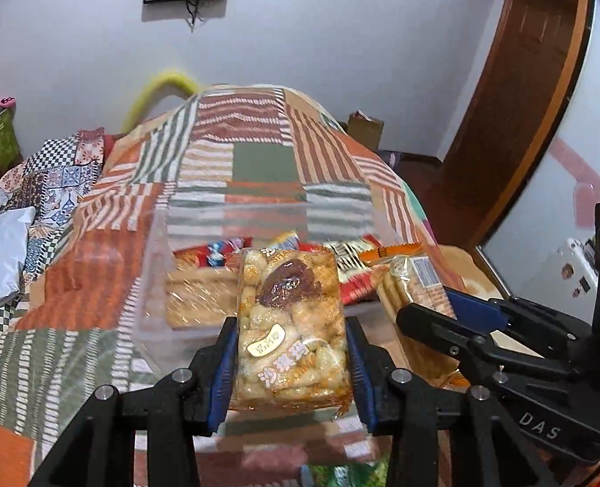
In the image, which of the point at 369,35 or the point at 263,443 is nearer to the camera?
the point at 263,443

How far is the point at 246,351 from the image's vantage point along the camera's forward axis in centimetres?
9.8

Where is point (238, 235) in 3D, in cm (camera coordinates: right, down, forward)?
(-8.2, -1.2, 35.5)

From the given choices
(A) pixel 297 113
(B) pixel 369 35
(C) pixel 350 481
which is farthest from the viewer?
(B) pixel 369 35

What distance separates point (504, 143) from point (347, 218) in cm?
188.1

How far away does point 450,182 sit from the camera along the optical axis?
2049mm

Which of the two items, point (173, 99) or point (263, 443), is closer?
point (263, 443)

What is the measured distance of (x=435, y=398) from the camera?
0.062 metres

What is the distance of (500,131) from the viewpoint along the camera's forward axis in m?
1.467

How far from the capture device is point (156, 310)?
170 millimetres

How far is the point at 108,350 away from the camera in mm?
194

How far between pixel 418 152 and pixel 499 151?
733mm

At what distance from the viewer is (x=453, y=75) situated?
5.134 feet

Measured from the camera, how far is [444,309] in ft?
0.467

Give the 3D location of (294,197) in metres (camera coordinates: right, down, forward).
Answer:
(-0.008, -0.069, 0.402)

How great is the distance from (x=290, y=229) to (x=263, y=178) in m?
0.107

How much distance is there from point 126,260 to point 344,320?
11.56 inches

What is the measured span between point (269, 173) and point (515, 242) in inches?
50.09

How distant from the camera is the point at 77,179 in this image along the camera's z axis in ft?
2.031

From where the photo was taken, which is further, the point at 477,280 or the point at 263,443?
the point at 477,280

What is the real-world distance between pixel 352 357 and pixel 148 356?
5.92 inches

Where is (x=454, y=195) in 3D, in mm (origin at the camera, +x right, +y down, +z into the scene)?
(1234, -393, 1905)

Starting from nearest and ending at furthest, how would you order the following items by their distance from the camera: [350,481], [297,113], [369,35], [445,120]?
[350,481], [297,113], [369,35], [445,120]
